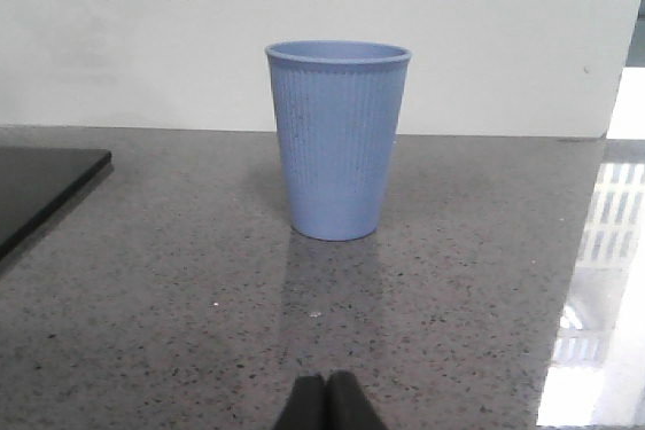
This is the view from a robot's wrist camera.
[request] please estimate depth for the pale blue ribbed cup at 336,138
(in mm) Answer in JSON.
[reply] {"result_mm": 299}
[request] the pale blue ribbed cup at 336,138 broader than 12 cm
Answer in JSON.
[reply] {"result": false}
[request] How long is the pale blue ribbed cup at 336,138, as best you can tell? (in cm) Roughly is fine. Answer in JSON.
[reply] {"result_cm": 12}
